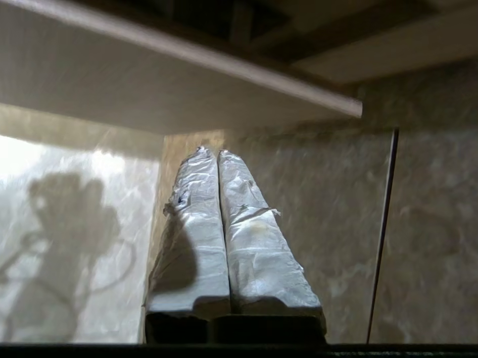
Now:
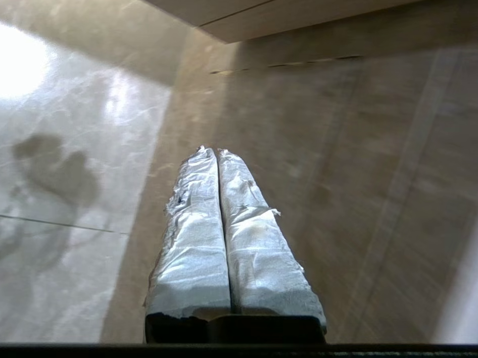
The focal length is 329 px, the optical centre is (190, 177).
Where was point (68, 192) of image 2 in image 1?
[56, 295]
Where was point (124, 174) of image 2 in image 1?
[119, 261]
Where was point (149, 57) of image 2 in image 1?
[127, 128]
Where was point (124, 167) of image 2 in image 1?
[117, 252]
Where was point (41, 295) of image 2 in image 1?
out of view
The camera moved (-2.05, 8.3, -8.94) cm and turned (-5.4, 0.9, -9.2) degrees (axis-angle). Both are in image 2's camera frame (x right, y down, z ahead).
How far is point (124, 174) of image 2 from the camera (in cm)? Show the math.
Match in image 1: (119, 261)
Lens distortion: small
Corrected for the turn = (119, 261) rotated by (5.4, -0.9, 9.2) degrees = (105, 216)
Disparity in y = 216 - 174 = 42 px
Pixels from centre = 216 - 177 = 39 px
Depth = (focal length * move down - pixels from centre * move ahead) / disparity = (329 * 8.3 - 39 * (-8.94)) / 42 = (2730.7 - (-348.66)) / 42 = 3079.36 / 42 = 73.3 cm
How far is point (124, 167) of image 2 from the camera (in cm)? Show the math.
Match in image 1: (117, 252)
Lens distortion: small
Corrected for the turn = (117, 252) rotated by (5.4, -0.9, 9.2) degrees = (104, 208)
Disparity in y = 208 - 167 = 41 px
Pixels from centre = 208 - 177 = 31 px
Depth = (focal length * move down - pixels from centre * move ahead) / disparity = (329 * 8.3 - 31 * (-8.94)) / 41 = (2730.7 - (-277.14)) / 41 = 3007.84 / 41 = 73.4 cm
